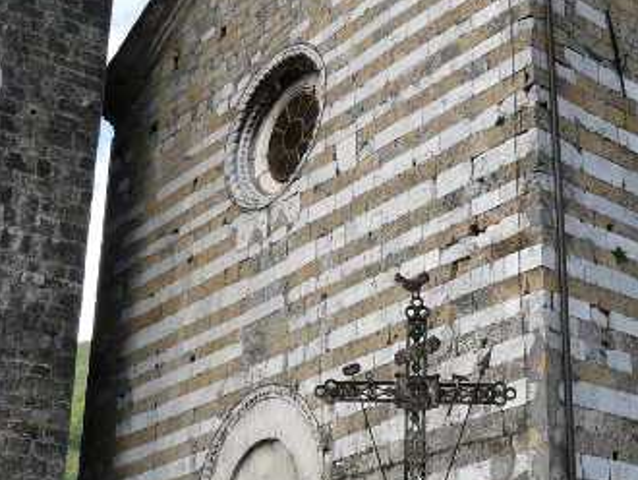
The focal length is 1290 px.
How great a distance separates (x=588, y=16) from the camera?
10099 mm

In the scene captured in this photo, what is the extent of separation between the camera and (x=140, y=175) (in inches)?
569

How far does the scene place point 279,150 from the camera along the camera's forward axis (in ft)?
41.0

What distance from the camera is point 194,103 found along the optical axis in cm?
1389

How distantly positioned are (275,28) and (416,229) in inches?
145

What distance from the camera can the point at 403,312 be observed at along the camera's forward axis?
9883 mm

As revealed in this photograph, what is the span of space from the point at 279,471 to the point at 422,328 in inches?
138

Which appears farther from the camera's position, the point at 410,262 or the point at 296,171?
the point at 296,171

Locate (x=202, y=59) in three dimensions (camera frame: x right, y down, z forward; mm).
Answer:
(-1229, -1924, 13995)

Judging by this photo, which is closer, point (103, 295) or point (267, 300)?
point (267, 300)

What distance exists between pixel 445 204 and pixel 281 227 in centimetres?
229

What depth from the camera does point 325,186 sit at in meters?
11.2

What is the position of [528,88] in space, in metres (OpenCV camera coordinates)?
(1.53, -1.11, 9.35)

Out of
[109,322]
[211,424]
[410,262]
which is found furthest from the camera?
[109,322]

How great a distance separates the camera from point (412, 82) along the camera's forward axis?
10572mm

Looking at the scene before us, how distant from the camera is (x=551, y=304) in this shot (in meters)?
8.66

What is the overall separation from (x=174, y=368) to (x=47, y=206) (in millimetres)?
2218

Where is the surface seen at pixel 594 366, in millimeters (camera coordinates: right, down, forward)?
(1894, 873, 8765)

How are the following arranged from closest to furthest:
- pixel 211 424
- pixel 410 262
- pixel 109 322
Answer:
pixel 410 262, pixel 211 424, pixel 109 322

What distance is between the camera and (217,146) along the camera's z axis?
13155mm

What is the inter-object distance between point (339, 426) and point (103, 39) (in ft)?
20.3

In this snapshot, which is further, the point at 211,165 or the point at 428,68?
the point at 211,165

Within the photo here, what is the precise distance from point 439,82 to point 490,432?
3.02m
